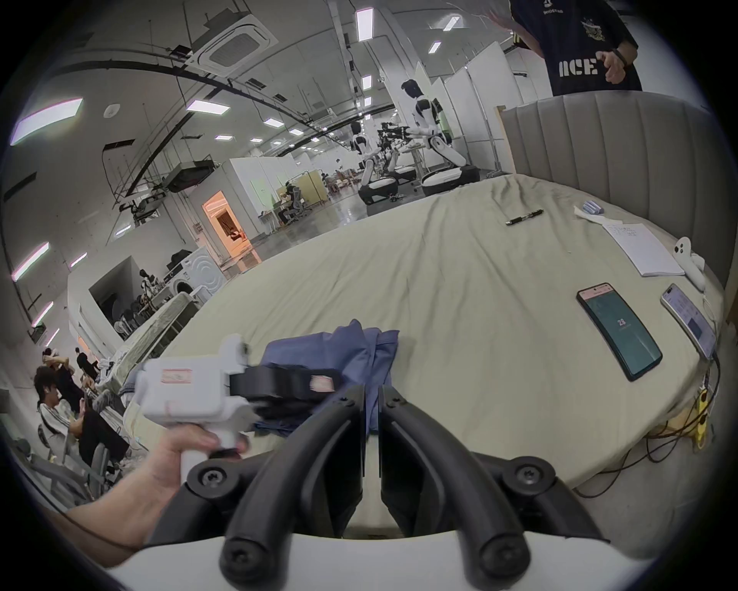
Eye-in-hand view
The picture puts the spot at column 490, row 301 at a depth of 31 cm.
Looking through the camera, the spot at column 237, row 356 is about 18 cm away.
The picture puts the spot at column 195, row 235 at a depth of 579 cm.
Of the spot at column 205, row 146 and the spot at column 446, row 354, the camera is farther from the spot at column 205, row 146.
